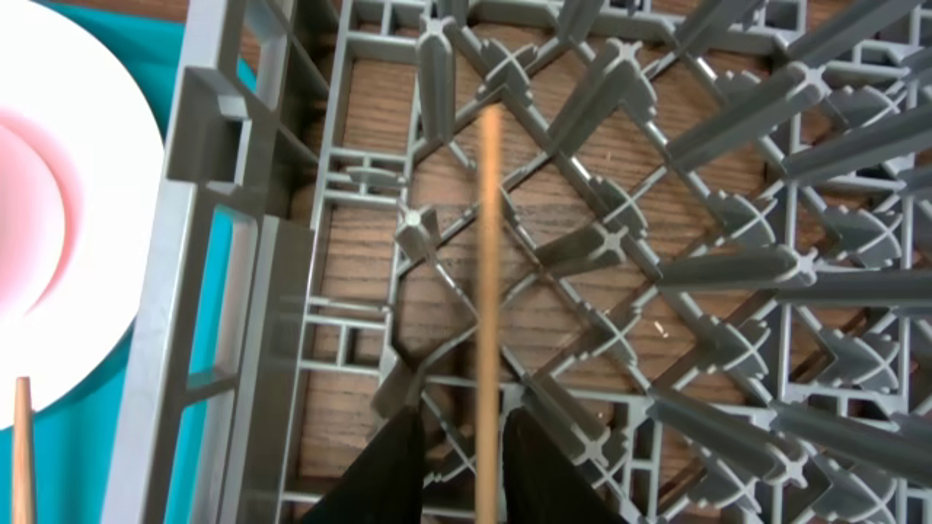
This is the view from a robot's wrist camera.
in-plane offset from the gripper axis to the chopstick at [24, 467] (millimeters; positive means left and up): +161, -70
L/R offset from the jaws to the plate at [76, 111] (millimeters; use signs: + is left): +173
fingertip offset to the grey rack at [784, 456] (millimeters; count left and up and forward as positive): -82, -24, +16
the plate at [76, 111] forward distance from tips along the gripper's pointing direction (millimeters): 144
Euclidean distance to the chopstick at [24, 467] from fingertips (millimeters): 184
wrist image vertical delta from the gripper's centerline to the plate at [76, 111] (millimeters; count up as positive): +45
